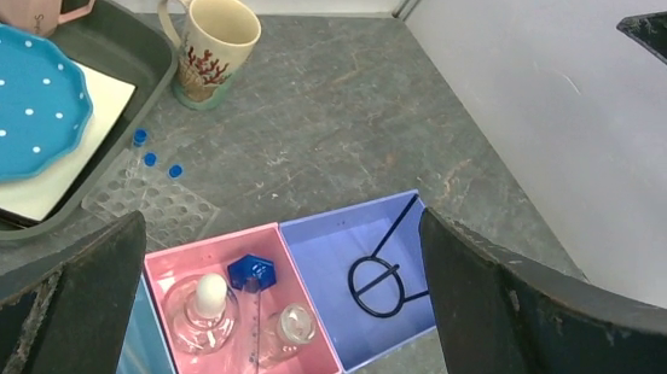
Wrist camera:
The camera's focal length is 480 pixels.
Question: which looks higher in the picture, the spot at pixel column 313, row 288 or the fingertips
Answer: the fingertips

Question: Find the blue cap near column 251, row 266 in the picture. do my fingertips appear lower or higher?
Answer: higher

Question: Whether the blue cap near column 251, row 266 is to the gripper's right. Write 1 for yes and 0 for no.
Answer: 0

